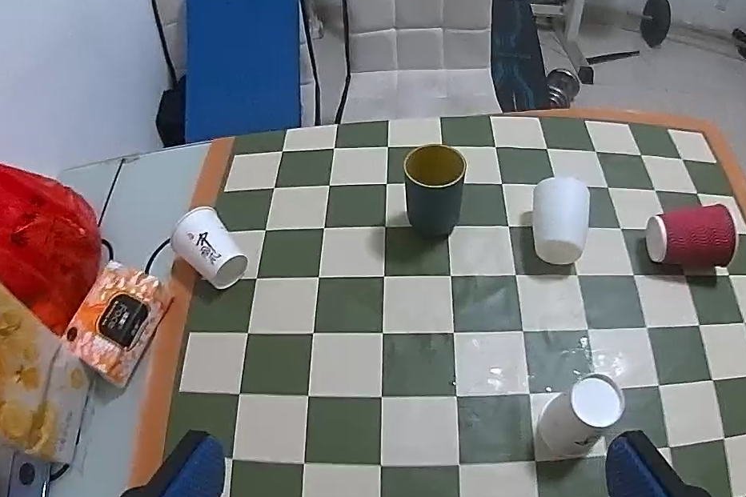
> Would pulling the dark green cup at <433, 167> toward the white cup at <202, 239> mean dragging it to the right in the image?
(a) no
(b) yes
a
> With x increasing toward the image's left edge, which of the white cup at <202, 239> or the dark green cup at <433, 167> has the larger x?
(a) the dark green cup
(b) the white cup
b
